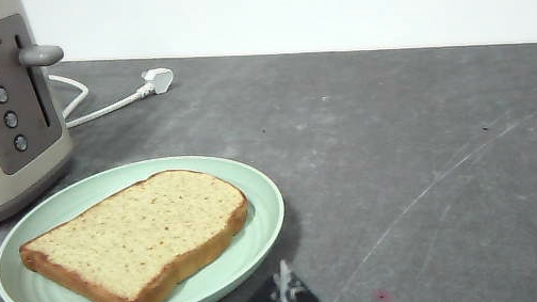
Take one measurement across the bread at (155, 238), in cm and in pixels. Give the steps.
True span ≈ 13.8 cm
Opposite edges: (68, 288), (240, 191)
Apparent span = √((240 − 68)² + (288 − 191)²) = 197 px
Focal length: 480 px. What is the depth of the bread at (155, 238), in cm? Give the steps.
Depth = focal length × true span ÷ apparent span = 480 × 13.8 ÷ 197 = 33.6 cm
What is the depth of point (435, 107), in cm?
54.0
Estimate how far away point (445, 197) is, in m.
0.385
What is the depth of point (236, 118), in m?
0.568
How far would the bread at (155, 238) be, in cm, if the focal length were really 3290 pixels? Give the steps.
Depth = focal length × true span ÷ apparent span = 3290 × 13.8 ÷ 197 = 230.5 cm
